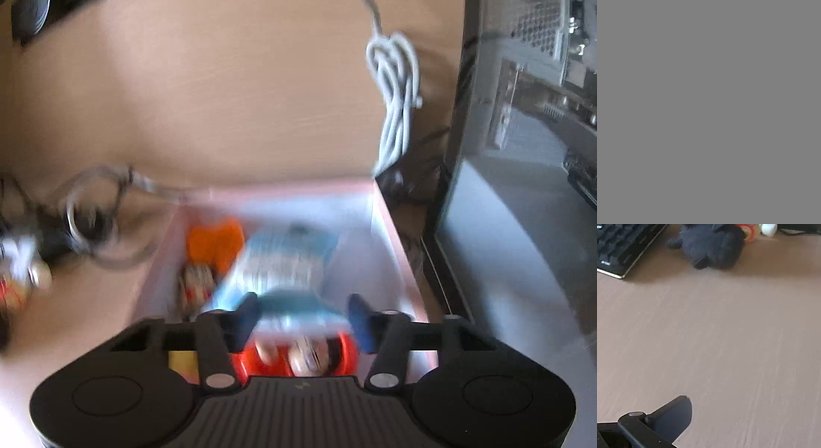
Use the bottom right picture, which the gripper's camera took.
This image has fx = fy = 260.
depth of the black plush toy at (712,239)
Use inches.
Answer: 12.0 inches
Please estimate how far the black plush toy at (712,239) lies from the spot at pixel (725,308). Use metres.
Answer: 0.086 metres
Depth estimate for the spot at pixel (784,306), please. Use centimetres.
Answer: 31.8 centimetres
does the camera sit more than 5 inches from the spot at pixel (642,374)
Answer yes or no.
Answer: yes
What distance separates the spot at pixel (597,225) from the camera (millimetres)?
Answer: 342 millimetres
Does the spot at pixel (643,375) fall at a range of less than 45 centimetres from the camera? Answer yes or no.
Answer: yes
